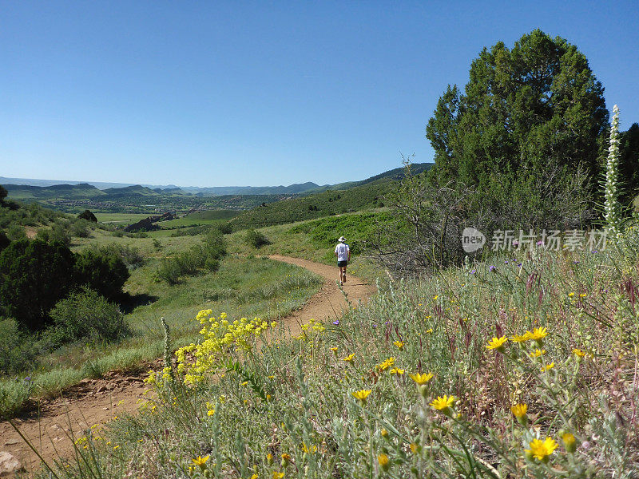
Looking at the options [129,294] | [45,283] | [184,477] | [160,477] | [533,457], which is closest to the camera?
[533,457]

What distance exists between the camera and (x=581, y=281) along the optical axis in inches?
113

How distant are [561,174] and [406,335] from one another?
35.4 feet

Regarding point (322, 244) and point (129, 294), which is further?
point (322, 244)

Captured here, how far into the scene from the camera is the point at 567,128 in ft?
38.9

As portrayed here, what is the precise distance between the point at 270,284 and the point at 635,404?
48.3 ft

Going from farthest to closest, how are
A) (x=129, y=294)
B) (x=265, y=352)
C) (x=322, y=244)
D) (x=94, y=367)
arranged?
(x=322, y=244) → (x=129, y=294) → (x=94, y=367) → (x=265, y=352)

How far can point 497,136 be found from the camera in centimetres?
1302

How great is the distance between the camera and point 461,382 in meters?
1.89

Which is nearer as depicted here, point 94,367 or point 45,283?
point 94,367

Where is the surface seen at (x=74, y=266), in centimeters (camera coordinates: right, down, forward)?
(-1247, 136, 1788)

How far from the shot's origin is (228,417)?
225 cm

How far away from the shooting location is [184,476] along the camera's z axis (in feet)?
6.13

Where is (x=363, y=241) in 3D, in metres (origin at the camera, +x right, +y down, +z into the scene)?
(1.20, 0.05, 9.48)

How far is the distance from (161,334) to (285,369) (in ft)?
25.2

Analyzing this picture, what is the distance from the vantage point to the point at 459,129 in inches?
601

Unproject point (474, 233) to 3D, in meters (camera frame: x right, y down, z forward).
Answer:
(3.61, -0.14, 8.19)

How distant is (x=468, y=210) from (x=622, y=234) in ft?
16.1

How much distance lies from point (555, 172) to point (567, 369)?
11208mm

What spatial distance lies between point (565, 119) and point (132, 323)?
1728cm

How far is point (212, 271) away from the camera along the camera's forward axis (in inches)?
907

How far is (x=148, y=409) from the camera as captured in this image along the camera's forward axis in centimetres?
411
